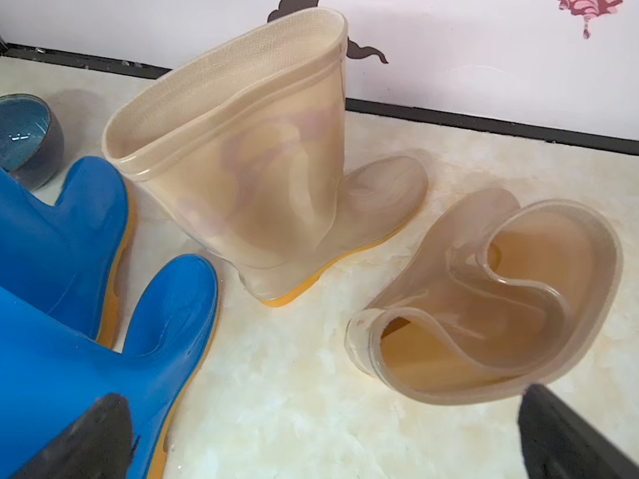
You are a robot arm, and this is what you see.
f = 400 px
the surface at (272, 83) z distance from camera (centimetres) ... 23
larger camera distance the surface at (118, 95) or the surface at (262, 443) ... surface at (118, 95)
range delta the surface at (97, 359) minus the surface at (258, 89) (centimetres) ... 8
sensor-to-surface at (160, 298) distance (centimetres) ... 42
depth at the surface at (118, 333) (centimetres) ... 46
line length the surface at (118, 333) to the surface at (160, 298) (centimetres) ... 8
